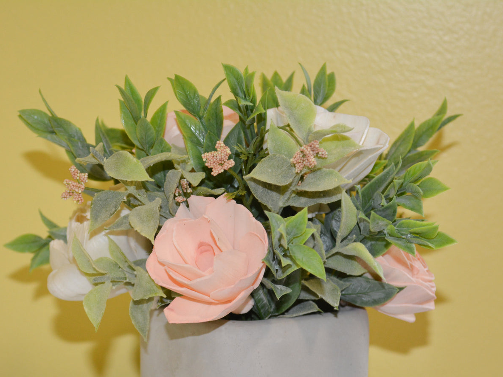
[request] How far from the camera would you say the flower arrangement seen at (242, 205) is, in cm? Leave out the unit.
[reply] 46.6
[request] The light pink rose seen at (209, 259) — how wide is it in reality, in cm? Leave out the unit.
[reply] 6.6
[request] What would a ruler say the flower arrangement seen at (242, 205) is, lengthwise, in cm? Leave out the unit.
[reply] 24.1
[request] How much is the width of the sage green leaf seen at (367, 292), in cm? Leave out the unit.
[reply] 1.7
[request] What's the z-distance of the sage green leaf seen at (367, 292) from the camera, in cm? Leave out the unit.
[reply] 52.2
